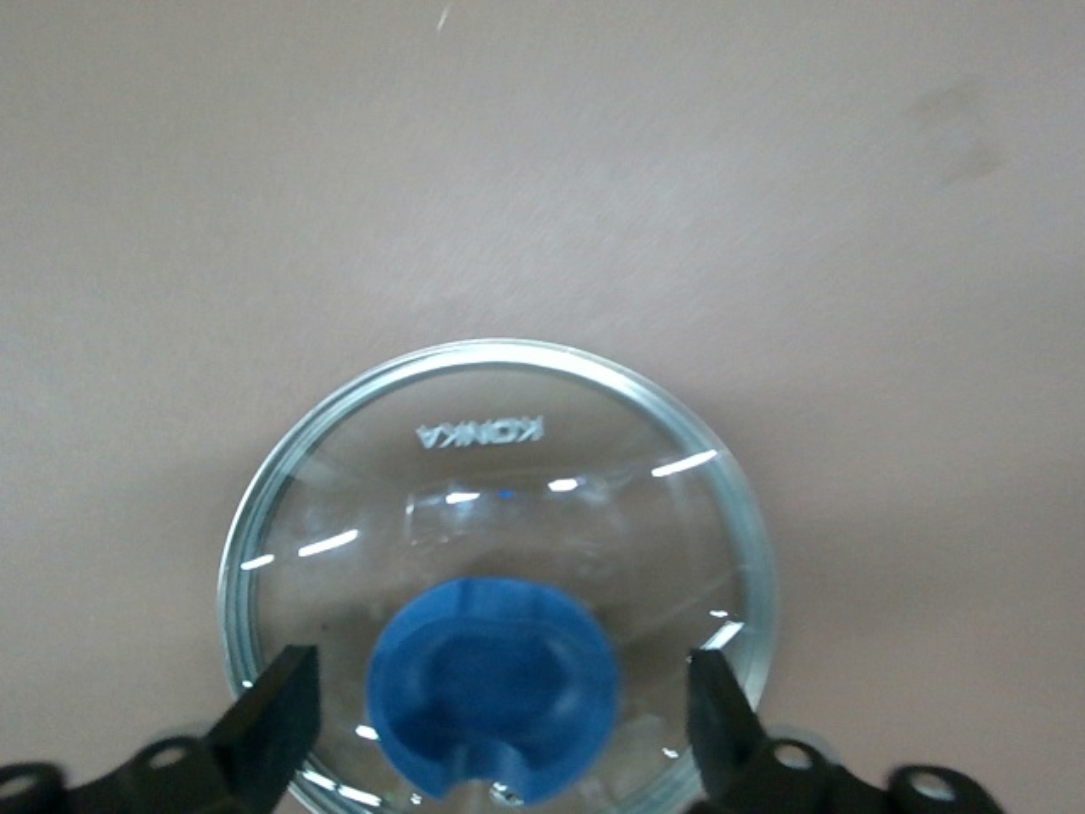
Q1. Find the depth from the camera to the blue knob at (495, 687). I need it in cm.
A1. 17.7

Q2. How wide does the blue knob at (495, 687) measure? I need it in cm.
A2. 7.0

